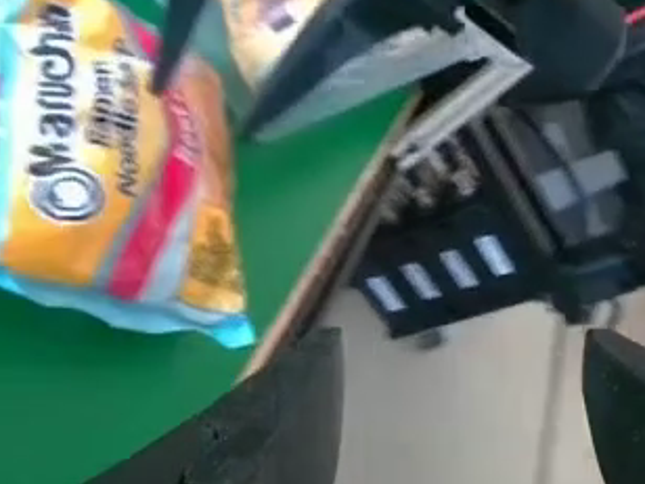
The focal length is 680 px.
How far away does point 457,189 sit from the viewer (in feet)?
2.083

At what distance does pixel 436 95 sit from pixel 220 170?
0.976 ft

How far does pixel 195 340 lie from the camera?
0.995 feet

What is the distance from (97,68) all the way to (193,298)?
91mm

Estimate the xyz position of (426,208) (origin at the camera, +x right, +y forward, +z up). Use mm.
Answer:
(102, 651, 33)

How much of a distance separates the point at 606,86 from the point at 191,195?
1392 mm

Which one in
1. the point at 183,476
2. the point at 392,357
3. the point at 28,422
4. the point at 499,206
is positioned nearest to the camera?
the point at 183,476

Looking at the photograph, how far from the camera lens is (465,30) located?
0.208 metres

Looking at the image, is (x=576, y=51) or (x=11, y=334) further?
(x=11, y=334)

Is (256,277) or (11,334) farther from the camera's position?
(256,277)

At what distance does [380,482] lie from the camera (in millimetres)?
1733

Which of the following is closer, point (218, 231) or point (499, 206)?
point (218, 231)

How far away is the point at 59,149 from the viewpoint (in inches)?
9.18

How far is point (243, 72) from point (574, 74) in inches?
7.98

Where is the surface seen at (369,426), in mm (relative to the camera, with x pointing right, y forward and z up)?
(127, 1762, -478)

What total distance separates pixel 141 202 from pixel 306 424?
178mm

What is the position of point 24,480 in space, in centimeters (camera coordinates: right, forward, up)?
(-9.5, 23.1, -7.7)

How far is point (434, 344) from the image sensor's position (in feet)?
6.997

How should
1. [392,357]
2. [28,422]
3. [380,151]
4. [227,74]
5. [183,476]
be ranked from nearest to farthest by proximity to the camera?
[183,476] → [28,422] → [227,74] → [380,151] → [392,357]

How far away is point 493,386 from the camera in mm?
2350

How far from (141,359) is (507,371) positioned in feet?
7.764

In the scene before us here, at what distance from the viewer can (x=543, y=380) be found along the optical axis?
2713 mm

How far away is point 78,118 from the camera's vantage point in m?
0.241
